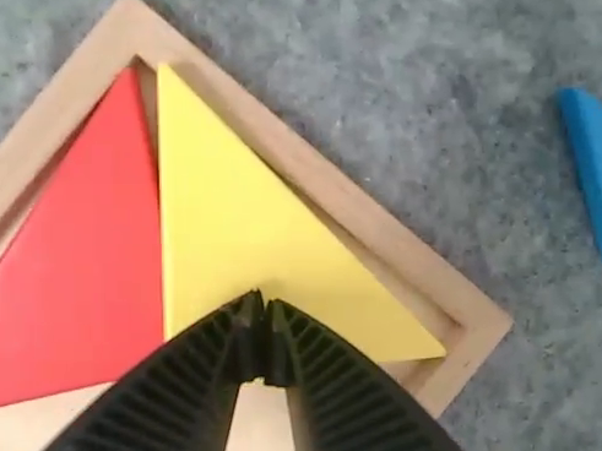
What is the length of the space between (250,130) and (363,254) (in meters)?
0.041

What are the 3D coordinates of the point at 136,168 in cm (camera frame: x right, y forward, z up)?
(-3.6, 12.3, 1.3)

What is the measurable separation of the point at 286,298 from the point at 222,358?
0.083 ft

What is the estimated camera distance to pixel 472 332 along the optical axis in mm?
140

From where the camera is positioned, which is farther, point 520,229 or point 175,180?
point 520,229

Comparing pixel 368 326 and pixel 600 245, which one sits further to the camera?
pixel 600 245

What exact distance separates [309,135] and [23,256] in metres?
0.070

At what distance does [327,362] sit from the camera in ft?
0.337

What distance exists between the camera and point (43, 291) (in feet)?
0.396

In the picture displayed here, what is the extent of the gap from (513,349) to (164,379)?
0.320 feet

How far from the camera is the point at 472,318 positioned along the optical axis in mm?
139

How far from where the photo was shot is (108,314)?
124mm

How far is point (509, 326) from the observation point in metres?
0.141

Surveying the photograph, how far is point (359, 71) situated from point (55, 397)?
10.8cm

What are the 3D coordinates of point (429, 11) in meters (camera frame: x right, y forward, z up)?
(0.032, 0.137, 0.053)

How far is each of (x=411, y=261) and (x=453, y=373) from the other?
31 millimetres

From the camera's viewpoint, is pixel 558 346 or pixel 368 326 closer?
pixel 368 326

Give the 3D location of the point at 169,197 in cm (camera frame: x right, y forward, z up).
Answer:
(-2.9, 12.2, 0.6)

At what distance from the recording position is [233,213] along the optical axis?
0.401ft

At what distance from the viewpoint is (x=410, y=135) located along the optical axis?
0.140 metres

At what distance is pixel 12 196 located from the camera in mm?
121
